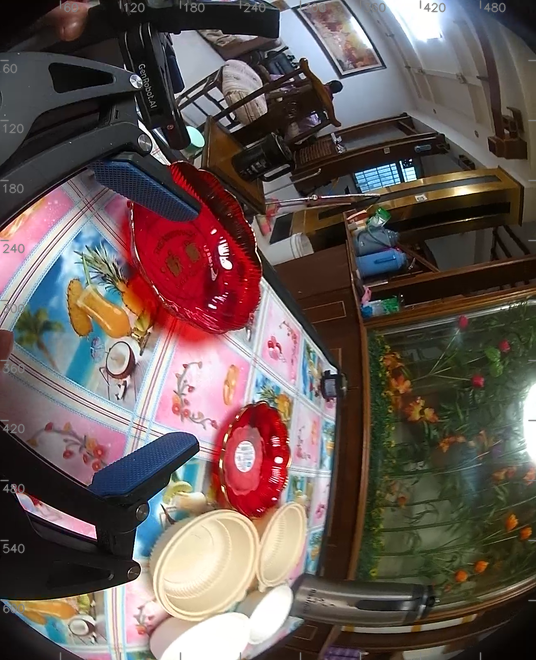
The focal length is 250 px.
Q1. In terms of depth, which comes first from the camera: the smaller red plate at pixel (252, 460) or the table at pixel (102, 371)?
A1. The table sits closer.

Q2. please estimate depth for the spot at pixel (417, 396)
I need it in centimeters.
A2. Roughly 113.0 cm.

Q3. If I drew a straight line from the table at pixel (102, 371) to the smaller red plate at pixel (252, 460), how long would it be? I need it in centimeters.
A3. About 23.5 cm.

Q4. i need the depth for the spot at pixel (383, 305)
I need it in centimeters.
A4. It's about 142.0 cm away.

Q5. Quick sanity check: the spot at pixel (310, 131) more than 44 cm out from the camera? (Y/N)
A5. Y

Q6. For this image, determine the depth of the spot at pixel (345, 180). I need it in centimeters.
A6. Its depth is about 372.6 cm.

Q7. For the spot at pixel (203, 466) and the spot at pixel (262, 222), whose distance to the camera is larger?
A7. That would be the spot at pixel (262, 222).

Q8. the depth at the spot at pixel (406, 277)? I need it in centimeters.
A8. Estimated at 145.4 cm.

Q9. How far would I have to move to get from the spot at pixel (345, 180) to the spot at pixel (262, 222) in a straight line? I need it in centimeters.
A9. ~266.1 cm

